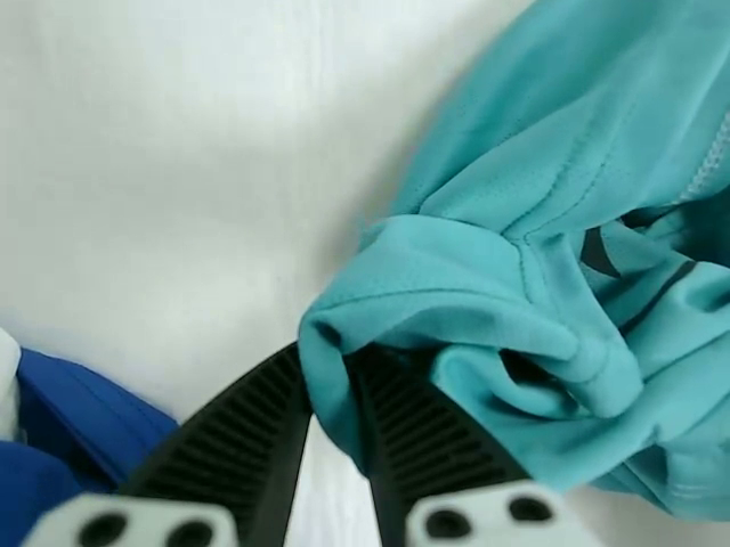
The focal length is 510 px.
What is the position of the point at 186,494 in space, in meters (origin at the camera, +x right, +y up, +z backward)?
(-0.028, -0.035, -0.081)

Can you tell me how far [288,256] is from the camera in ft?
0.665

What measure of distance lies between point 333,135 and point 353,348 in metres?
0.104

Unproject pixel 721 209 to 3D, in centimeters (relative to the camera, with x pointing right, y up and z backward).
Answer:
(11.4, 2.0, -16.6)

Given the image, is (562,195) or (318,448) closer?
(562,195)

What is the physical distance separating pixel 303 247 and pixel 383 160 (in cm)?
4.6

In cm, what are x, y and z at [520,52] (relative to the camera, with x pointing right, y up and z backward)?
(5.0, 7.0, -16.6)

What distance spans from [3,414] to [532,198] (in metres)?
0.201

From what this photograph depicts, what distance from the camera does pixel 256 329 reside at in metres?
0.208

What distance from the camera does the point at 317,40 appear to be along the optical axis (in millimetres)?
191

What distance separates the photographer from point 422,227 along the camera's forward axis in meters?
0.136

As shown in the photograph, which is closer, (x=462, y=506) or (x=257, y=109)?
(x=462, y=506)

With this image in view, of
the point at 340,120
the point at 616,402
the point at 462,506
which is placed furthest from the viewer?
the point at 340,120

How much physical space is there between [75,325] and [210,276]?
0.061 m

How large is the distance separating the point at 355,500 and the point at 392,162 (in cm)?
13.9

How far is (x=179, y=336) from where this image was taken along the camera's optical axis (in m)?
0.211

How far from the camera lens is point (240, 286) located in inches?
8.10

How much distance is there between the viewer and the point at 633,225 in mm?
177

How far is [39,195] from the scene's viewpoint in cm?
20.8

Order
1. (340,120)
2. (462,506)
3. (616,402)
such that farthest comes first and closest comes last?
(340,120), (616,402), (462,506)

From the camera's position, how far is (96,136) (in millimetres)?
203

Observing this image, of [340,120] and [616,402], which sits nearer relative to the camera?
[616,402]
